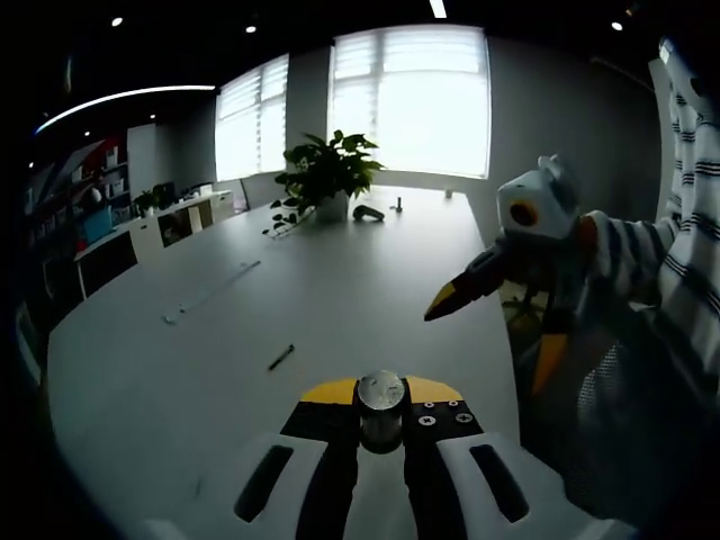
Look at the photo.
Between the metal pin at (381, 411) and pixel (236, 136), the more distant from the lens is pixel (236, 136).
From the look of it, pixel (449, 171) is 2164 mm from the camera.
The estimated depth of pixel (326, 368) from the camera is 283 mm.
The front-to-back separation from pixel (324, 327) back to pixel (284, 302) is 57 mm.
Measured from the camera, the farther of pixel (407, 151) and pixel (475, 429) is pixel (407, 151).
